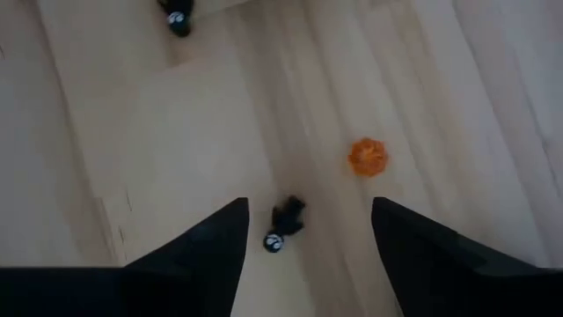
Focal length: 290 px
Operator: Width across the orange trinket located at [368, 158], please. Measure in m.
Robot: 0.023 m
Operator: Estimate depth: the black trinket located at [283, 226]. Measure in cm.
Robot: 16.7 cm
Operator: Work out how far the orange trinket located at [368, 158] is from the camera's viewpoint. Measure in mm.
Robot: 172 mm
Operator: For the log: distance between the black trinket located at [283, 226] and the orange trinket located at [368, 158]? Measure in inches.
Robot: 2.5 in
